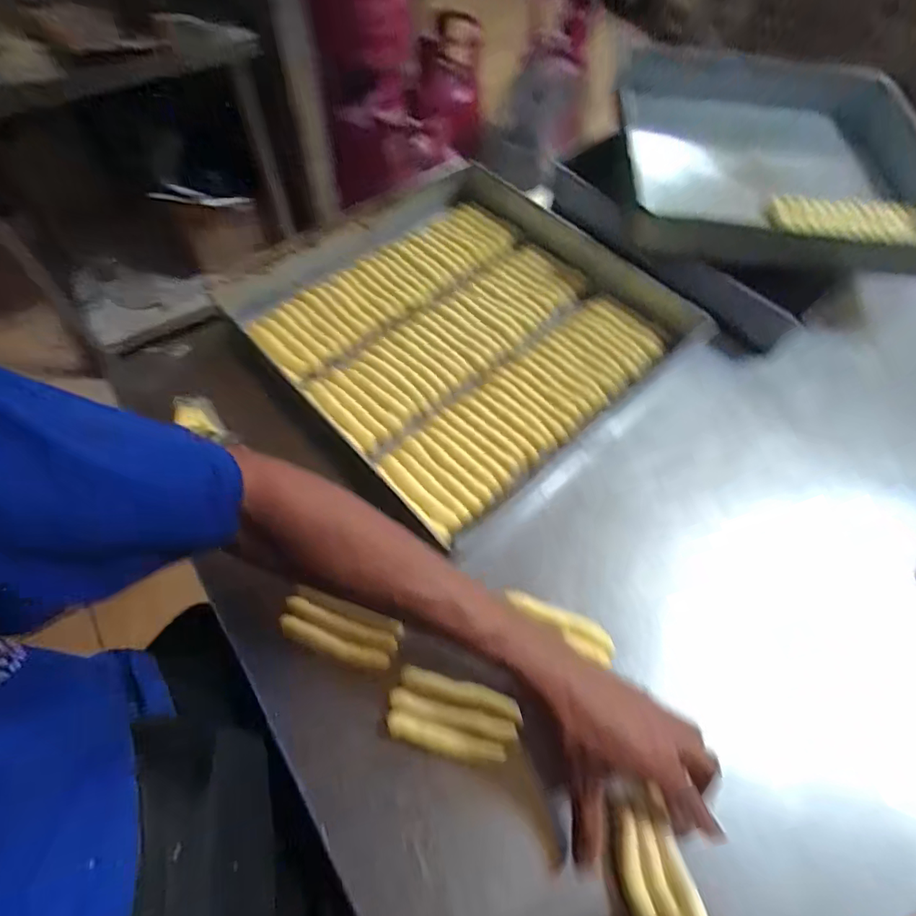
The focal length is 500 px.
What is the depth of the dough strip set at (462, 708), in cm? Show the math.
Edge pixels: (388, 700), (519, 736)
Physical size ≈ 10.8 cm
Size in the image = √((519 - 388)² + (736 - 700)²) = 136 px
Depth = focal length · physical size / size in the image = 500 · 10.8 / 136 = 39.7 cm
